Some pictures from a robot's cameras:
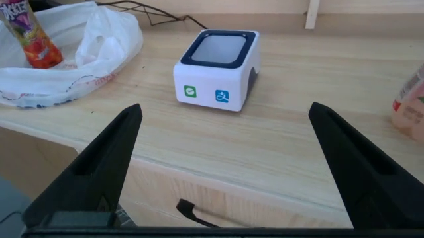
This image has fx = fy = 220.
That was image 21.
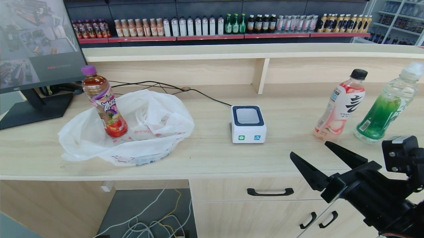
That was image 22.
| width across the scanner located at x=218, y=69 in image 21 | 0.126 meters. |
